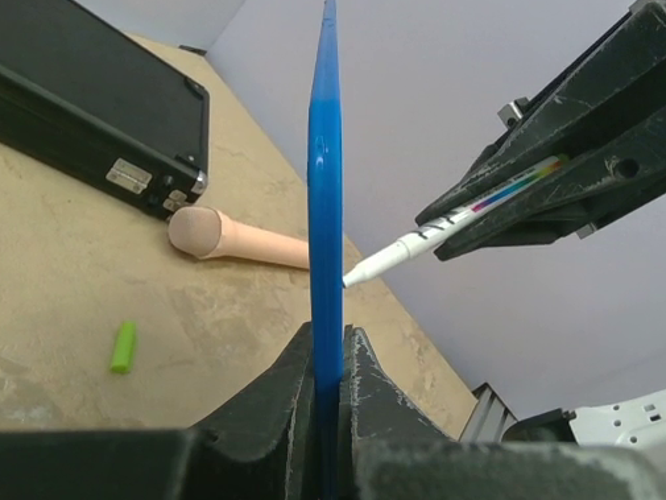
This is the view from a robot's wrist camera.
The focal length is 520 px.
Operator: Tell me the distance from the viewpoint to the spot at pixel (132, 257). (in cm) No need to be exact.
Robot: About 44 centimetres
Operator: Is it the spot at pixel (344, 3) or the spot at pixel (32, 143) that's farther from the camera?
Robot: The spot at pixel (344, 3)
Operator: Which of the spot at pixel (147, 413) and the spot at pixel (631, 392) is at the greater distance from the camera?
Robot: The spot at pixel (631, 392)
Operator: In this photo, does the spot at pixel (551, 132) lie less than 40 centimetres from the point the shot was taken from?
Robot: Yes
